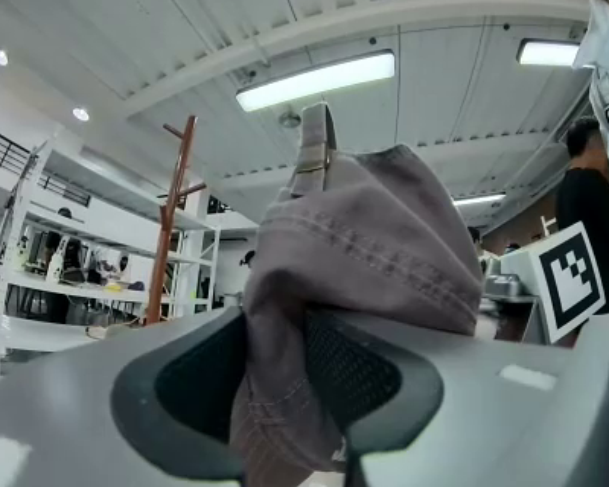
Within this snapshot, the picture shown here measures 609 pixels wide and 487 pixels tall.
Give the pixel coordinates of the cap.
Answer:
(372, 245)

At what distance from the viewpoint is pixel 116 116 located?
5.403ft

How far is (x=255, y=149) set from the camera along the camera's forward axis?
276.0 cm

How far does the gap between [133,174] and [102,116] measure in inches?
158.32

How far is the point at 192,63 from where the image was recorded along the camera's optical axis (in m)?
1.387

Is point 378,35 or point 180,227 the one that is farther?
point 180,227

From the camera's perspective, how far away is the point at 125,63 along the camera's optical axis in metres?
1.238

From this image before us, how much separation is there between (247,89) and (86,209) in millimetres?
6914

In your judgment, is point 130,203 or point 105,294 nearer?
point 105,294

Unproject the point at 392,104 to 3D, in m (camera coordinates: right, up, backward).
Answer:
(0.936, 1.364, -2.014)

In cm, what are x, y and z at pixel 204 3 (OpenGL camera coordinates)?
(-63.0, 158.3, -91.8)

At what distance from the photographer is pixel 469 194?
4.185 metres

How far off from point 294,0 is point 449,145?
262.1cm

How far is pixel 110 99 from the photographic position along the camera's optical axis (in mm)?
1568

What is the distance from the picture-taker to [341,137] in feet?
8.441

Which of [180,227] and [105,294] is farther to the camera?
[180,227]

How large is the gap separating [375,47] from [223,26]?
1.203 metres

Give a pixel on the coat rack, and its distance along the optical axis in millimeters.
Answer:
(165, 232), 571 millimeters

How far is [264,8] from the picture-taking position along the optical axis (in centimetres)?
102.5
